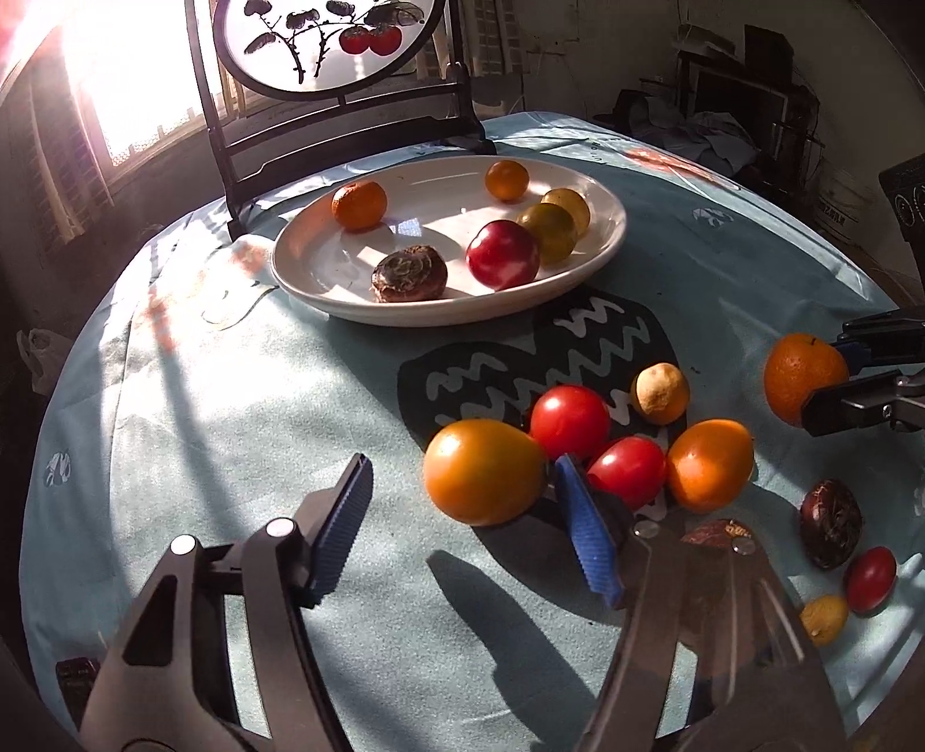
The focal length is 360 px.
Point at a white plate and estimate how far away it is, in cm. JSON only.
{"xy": [441, 205], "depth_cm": 30.0}
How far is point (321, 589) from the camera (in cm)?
6.4
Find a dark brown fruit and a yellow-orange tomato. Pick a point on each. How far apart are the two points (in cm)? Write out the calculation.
Dark brown fruit: pixel (412, 275), depth ≈ 18.3 cm
Yellow-orange tomato: pixel (483, 468), depth ≈ 10.6 cm
Gap in the image plane ≈ 8.6 cm
Depth gap = 18.3 - 10.6 = 7.7 cm
Straight-line distance = √(gap in the image plane² + depth gap²) = √(8.6² + 7.7²) = 11.5 cm
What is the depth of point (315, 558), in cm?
6.8
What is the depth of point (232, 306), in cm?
23.2
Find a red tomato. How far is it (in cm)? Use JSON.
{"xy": [631, 471], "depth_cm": 10.9}
